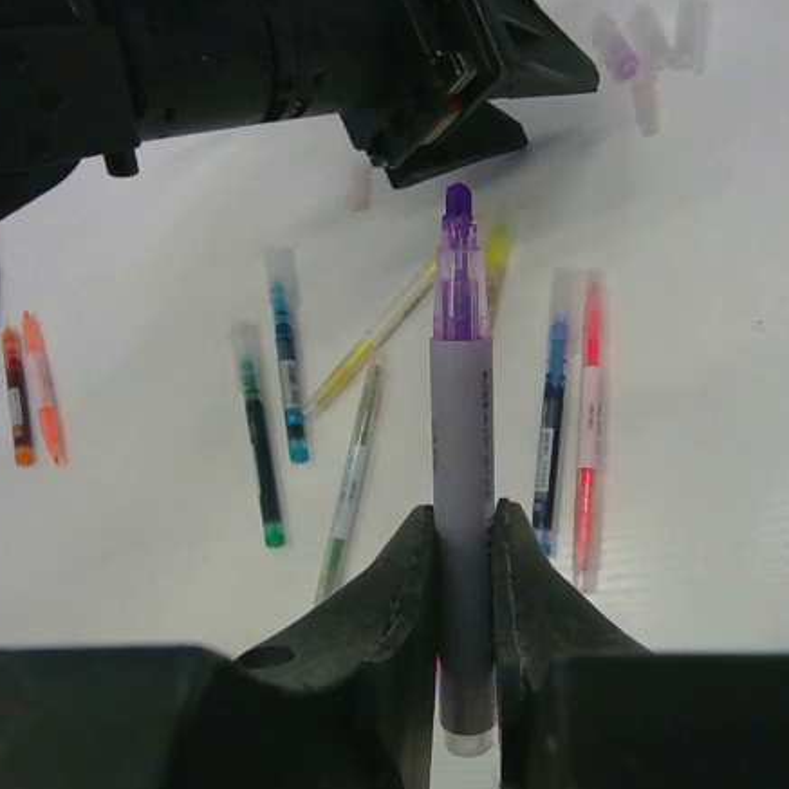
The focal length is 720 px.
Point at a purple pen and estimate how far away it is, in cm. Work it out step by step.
Position in the image: (461, 345)
Edge pixels: (459, 185), (468, 755)
Span in the image = sqrt((468 - 459)^2 + (755 - 185)^2) = 570 px
Physical span ≈ 10.1 cm
Distance from the camera = focal length * physical span / span in the image = 720 * 10.1 / 570 = 12.8 cm
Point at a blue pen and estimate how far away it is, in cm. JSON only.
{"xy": [280, 262], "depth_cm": 43.3}
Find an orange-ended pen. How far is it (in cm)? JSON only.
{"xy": [51, 421], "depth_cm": 46.7}
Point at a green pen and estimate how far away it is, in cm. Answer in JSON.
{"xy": [369, 407], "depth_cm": 37.5}
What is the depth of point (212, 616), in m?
0.376
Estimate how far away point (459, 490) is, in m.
0.121
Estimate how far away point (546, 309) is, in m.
0.354
